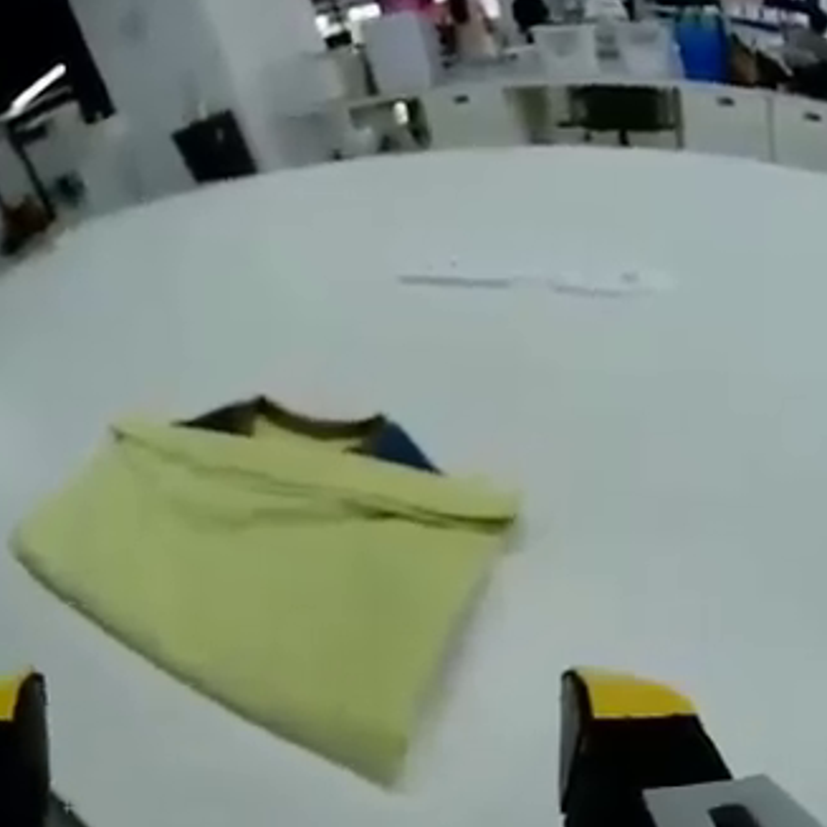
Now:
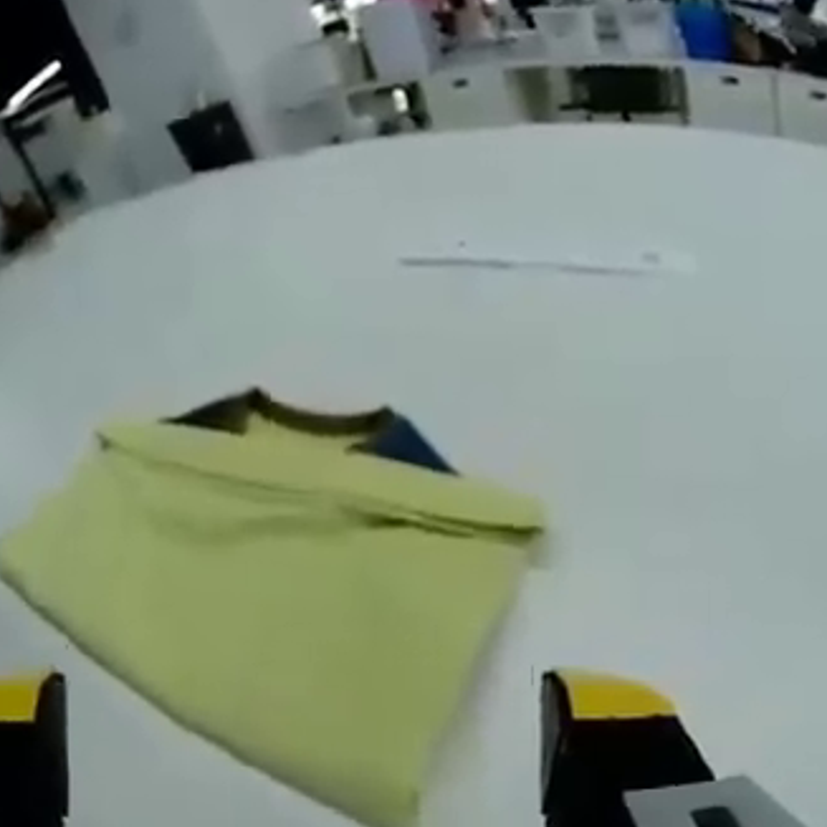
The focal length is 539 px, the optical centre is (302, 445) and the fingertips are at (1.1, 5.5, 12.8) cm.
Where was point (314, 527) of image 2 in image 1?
[315, 517]
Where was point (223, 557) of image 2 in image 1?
[233, 543]
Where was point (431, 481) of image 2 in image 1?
[419, 479]
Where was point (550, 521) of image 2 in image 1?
[523, 511]
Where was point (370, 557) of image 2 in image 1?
[365, 545]
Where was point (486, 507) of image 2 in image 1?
[468, 502]
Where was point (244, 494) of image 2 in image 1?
[251, 488]
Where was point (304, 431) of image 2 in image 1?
[306, 434]
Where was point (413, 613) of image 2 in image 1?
[402, 592]
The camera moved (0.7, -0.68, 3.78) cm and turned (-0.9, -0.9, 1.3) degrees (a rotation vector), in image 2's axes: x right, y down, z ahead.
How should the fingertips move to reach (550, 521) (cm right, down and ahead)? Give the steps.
In image 1: (523, 511)
Lens distortion: too large to triangulate
Depth ≈ 25.9 cm
Right of the camera ≈ 13.0 cm
Down from the camera ≈ 4.0 cm
From the fingertips = (right, down, depth) - fingertips = (13.0, 4.0, 25.9) - (1.1, 5.5, 12.8) = (11.9, -1.5, 13.1) cm
Is that point where the fingertips would close? no
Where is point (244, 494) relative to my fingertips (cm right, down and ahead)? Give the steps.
In image 1: (251, 488)
Lens distortion: small
Without the rotation = (251, 488) rotated by (0.9, 0.9, -1.3) degrees = (260, 480)
Shift in x = 260 - 244 = 16 px
Pixels from centre = 260 - 302 = -42 px
Depth = (focal length * move right - pixels from centre * move ahead) / shift = (539 * 0.7 - (-42) * 3.78) / 16 = (377.3 - (-158.76)) / 16 = 536.06 / 16 = 33.5 cm
Right of the camera = (x - centre x) * depth / focal length = (244 - 302) * 33.5 / 539 = -3.6 cm
Down from the camera = (y - centre y) * depth / focal length = (494 - 445) * 33.5 / 539 = 3.0 cm
From the fingertips = (right, down, depth) - fingertips = (-3.6, 3.0, 33.5) - (1.1, 5.5, 12.8) = (-4.7, -2.5, 20.7) cm
Is that point where the fingertips would close? no
